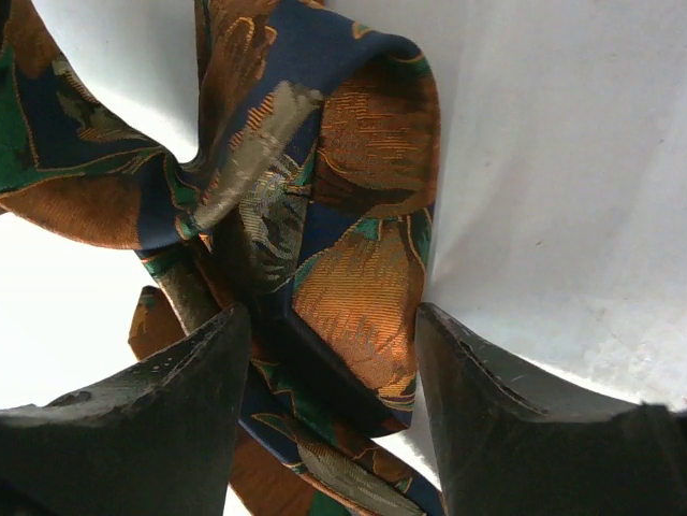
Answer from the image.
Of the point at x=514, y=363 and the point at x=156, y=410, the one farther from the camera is the point at x=514, y=363.
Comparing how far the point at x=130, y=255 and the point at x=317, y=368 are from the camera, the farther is the point at x=130, y=255.
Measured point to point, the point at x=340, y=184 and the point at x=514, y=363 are 0.065 meters apart.
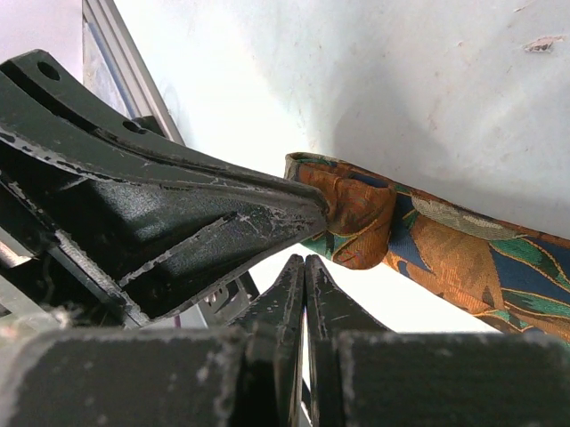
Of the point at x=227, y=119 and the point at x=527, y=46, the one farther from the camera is the point at x=227, y=119.
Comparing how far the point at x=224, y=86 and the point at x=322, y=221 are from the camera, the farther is the point at x=224, y=86.
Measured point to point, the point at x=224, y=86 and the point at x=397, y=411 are 0.262 meters apart.
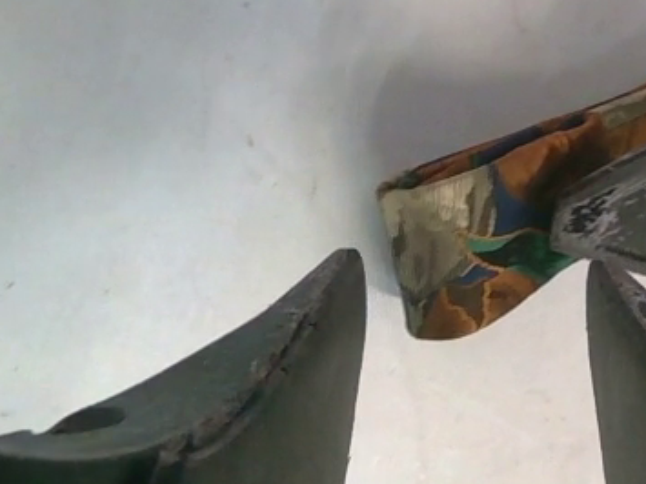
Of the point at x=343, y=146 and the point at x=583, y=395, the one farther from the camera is the point at x=583, y=395.
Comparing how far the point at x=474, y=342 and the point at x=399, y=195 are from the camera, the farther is the point at x=474, y=342.
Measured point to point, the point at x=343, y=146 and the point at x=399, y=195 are 0.022 meters apart.
